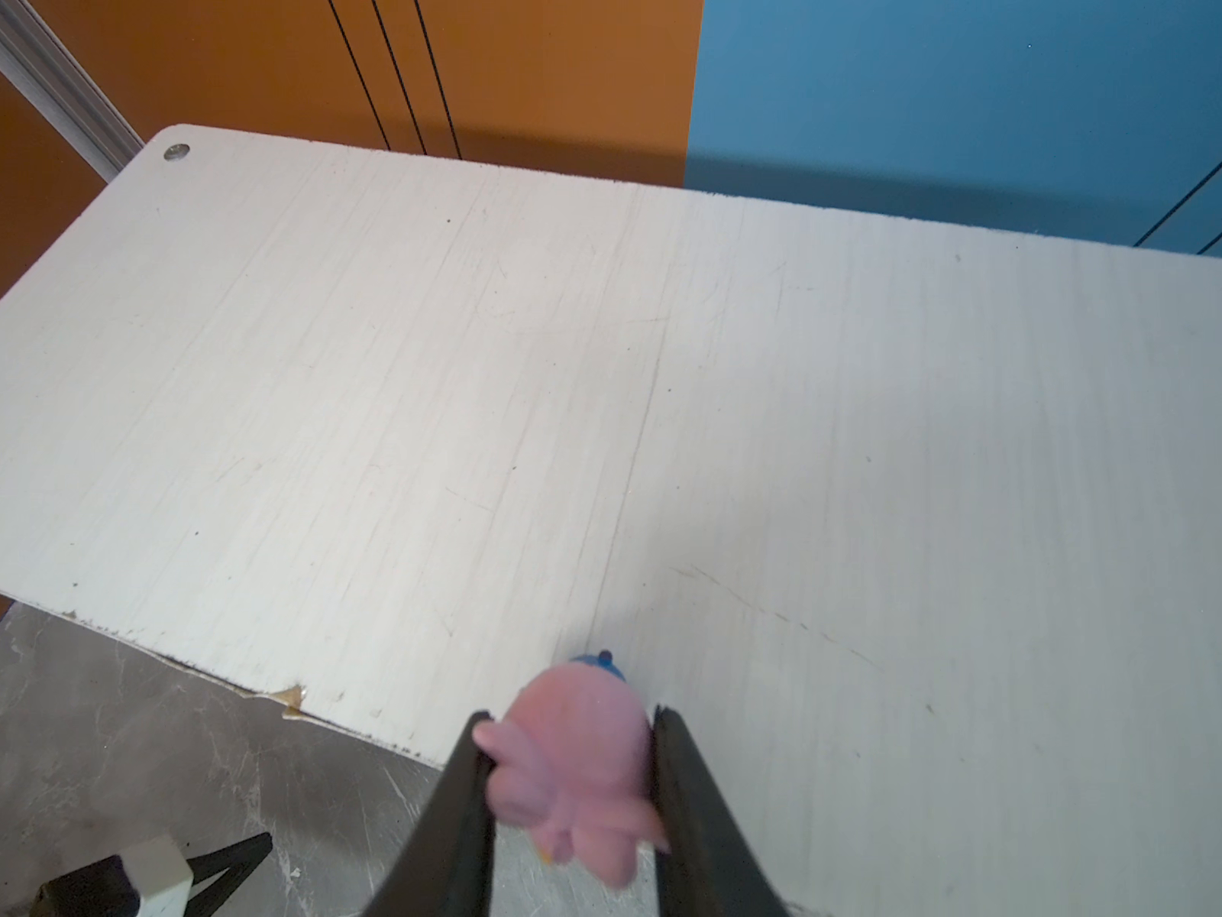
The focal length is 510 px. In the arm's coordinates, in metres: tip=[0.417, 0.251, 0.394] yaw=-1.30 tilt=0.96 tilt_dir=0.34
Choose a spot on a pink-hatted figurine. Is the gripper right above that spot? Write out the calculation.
Pink-hatted figurine: pixel (599, 807)
Spot straight below the gripper: (579, 741)
Offset right in the picture ≈ 0.004 m
Offset up in the picture ≈ -0.008 m
Picture right, in the arm's axes = (cos(yaw), sin(yaw)) = (cos(-1.30), sin(-1.30)) = (0.267, -0.964)
Picture up, in the arm's axes = (-sin(yaw), cos(yaw)) = (0.964, 0.267)
Move = offset right * picture right + offset up * picture up = 0.004 * (0.267, -0.964) + (-0.008) * (0.964, 0.267) = (-0.007, -0.006) m
Target = tip + move = (0.417, 0.251) + (-0.007, -0.006) = (0.410, 0.245) m
Length of the move = sqrt((-0.007)^2 + (-0.006)^2) = 0.009 m
Lined up (within 0.02 m)? 0.009 < 0.02, so yes
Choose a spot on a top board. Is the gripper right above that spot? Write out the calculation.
Top board: pixel (386, 428)
Spot straight below the gripper: (579, 741)
Offset right in the picture ≈ -0.066 m
Offset up in the picture ≈ 0.083 m
Picture right, in the arm's axes = (cos(yaw), sin(yaw)) = (cos(-1.30), sin(-1.30)) = (0.267, -0.964)
Picture up, in the arm's axes = (-sin(yaw), cos(yaw)) = (0.964, 0.267)
Move = offset right * picture right + offset up * picture up = -0.066 * (0.267, -0.964) + 0.083 * (0.964, 0.267) = (0.062, 0.086) m
Target = tip + move = (0.417, 0.251) + (0.062, 0.086) = (0.479, 0.337) m
Length of the move = sqrt(0.062^2 + 0.086^2) = 0.106 m
Lined up (within 0.02 m)? 0.106 >= 0.02, so no
